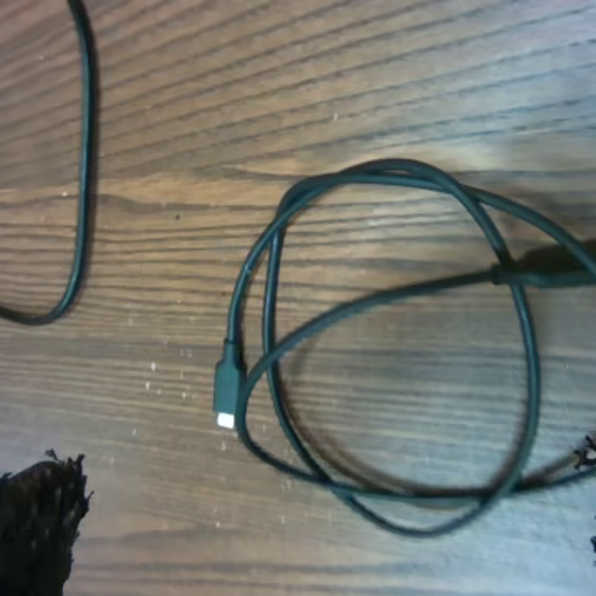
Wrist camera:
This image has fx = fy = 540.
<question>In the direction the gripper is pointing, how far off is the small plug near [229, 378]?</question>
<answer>118 millimetres</answer>
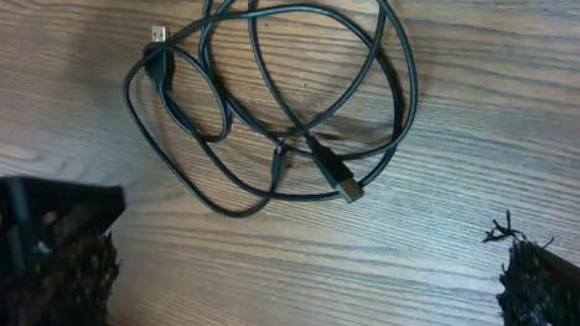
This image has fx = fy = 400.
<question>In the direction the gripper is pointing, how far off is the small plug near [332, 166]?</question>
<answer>135 millimetres</answer>
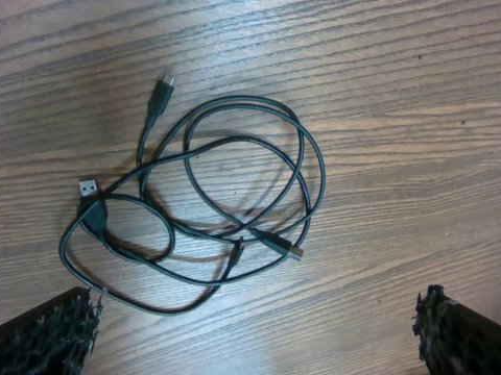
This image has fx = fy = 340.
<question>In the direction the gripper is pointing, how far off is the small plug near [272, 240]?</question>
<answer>172 millimetres</answer>
